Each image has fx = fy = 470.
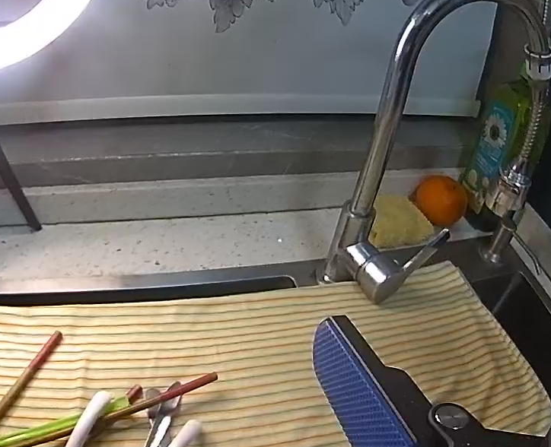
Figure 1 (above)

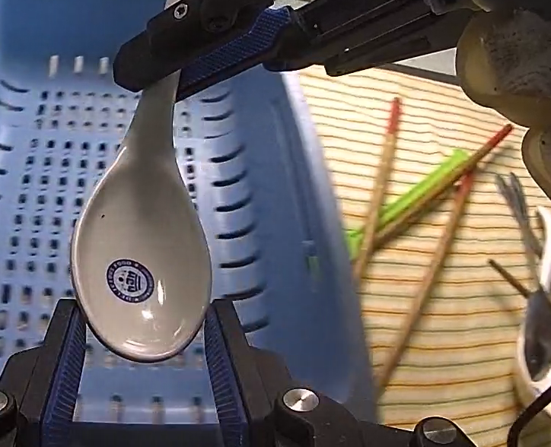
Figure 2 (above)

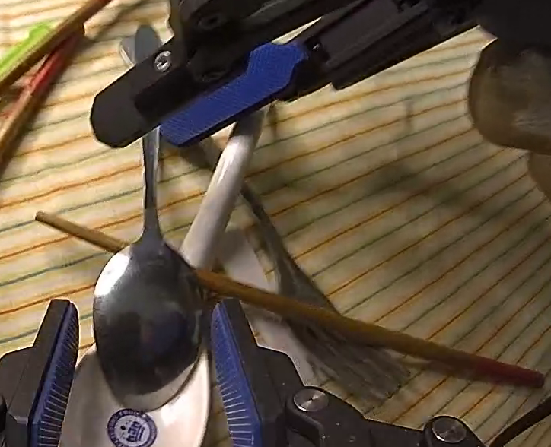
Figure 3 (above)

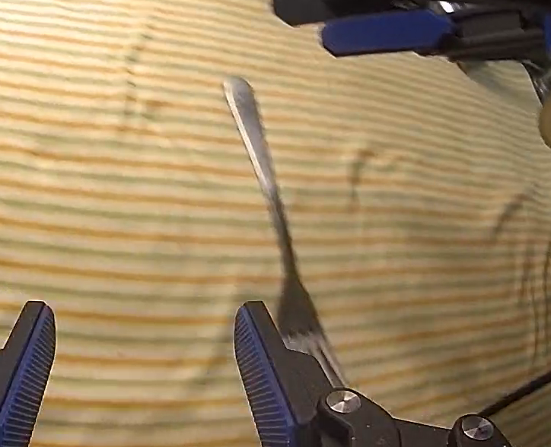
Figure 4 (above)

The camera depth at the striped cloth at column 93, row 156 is 206 millimetres.
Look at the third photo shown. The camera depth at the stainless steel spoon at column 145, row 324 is 120 millimetres.
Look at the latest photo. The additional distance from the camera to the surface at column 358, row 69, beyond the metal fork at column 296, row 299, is 89 millimetres.
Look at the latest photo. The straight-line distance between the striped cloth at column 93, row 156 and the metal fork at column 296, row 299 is 118 millimetres.
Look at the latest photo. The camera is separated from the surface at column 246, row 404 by 191 millimetres.
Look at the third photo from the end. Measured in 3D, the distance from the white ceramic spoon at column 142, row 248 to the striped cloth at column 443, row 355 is 165 millimetres.
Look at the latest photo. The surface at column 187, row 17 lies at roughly 269 millimetres from the camera.
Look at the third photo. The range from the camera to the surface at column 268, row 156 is 189 millimetres.
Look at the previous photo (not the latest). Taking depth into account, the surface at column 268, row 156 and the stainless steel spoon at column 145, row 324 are 93 millimetres apart.
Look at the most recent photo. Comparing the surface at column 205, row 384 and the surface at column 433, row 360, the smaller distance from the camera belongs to the surface at column 205, row 384.
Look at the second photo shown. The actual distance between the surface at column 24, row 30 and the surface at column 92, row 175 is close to 118 millimetres.
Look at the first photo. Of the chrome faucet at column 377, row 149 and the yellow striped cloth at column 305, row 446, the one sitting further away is the chrome faucet.
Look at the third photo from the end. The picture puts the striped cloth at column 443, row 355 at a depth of 220 millimetres.
